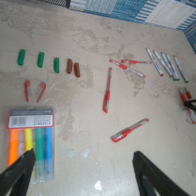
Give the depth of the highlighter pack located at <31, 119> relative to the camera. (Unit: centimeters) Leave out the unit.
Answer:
22.0
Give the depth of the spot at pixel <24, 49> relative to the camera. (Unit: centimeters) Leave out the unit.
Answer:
27.7
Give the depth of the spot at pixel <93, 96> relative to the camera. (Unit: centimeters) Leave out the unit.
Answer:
32.1
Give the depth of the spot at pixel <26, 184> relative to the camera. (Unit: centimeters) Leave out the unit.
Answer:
7.9
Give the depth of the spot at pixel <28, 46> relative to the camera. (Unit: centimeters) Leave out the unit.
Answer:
28.5
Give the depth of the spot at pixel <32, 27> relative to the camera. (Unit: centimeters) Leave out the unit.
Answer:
30.8
